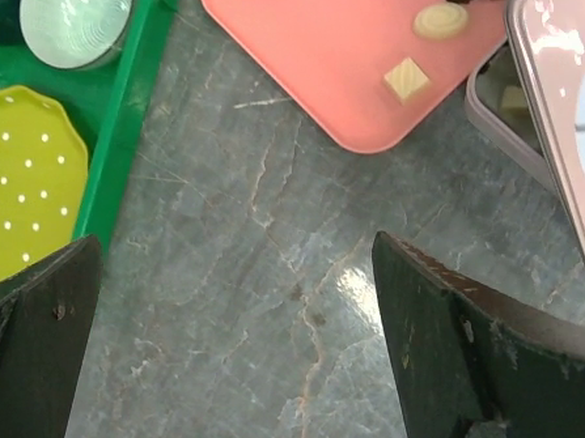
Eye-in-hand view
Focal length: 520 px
From the viewpoint of someone looking out from the camera, is the yellow-green dish at pixel (8,171) on their left or right?
a: left
b: right
a
If this photo were printed on thin paper and viewed from the back against a light, which side would the lid at pixel (581,8) be on, right or left?
a: left
b: right
a
